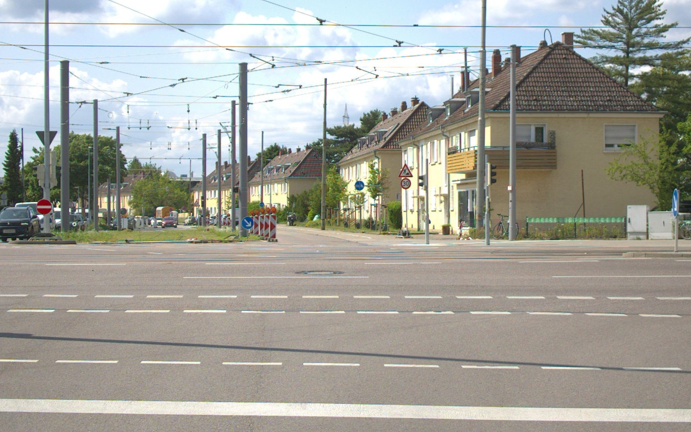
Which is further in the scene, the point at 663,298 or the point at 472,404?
the point at 663,298

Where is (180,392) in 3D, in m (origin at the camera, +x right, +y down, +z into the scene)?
(-1.26, 1.34, 9.52)

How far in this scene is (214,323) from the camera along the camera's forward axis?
553 inches

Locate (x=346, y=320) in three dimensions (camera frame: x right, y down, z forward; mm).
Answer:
(18, 1209, 14503)

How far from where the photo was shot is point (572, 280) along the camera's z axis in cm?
1981

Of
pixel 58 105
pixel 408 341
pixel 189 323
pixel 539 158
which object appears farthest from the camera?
pixel 539 158

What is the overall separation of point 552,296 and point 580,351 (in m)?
5.43

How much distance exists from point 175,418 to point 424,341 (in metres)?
4.79

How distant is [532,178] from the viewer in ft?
207

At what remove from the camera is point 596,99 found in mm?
63724

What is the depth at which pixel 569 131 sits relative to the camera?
207 ft

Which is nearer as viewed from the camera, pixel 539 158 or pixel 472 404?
pixel 472 404

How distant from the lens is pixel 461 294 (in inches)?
691

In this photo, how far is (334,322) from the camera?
562 inches

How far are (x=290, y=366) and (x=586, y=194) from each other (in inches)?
2125

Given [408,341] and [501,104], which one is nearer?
[408,341]

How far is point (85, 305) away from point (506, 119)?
48.8 meters

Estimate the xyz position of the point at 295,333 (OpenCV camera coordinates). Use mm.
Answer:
(-530, 1242, 13182)

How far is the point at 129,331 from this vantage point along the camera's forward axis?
13.3 meters

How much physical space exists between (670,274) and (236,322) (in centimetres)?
964

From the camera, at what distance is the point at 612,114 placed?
63286 millimetres

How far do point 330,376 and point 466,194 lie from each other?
61.5m

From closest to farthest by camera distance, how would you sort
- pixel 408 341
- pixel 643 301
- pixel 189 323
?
pixel 408 341 < pixel 189 323 < pixel 643 301
